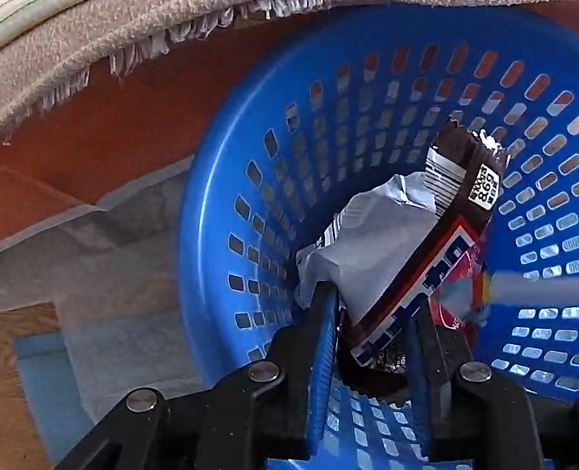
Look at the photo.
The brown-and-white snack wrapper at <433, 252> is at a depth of 8.7 centimeters.
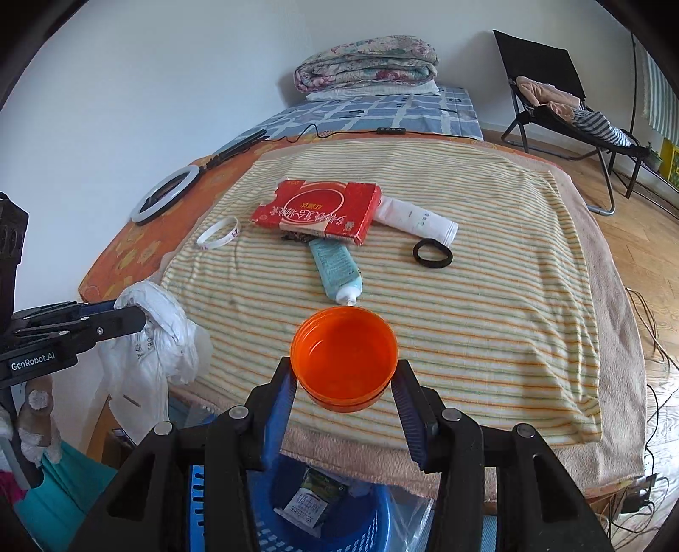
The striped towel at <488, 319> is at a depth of 20.1 centimeters.
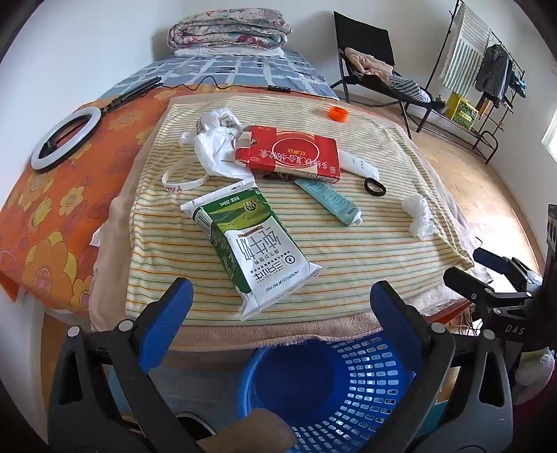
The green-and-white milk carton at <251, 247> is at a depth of 20.6 centimeters.
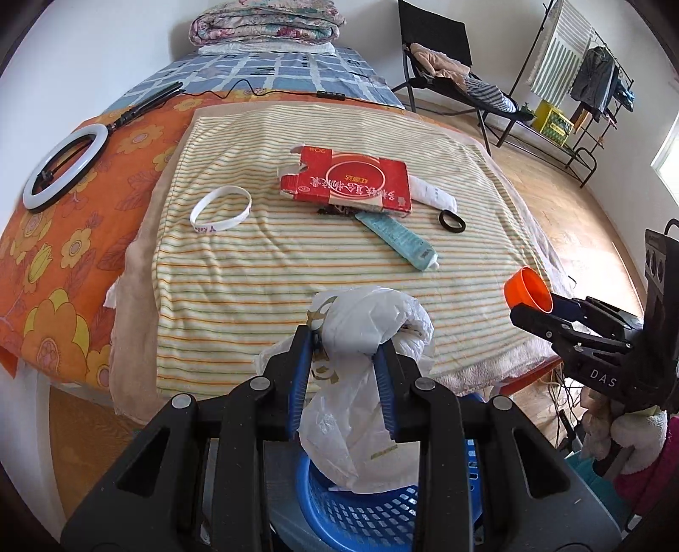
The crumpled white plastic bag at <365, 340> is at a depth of 10.2 centimeters.
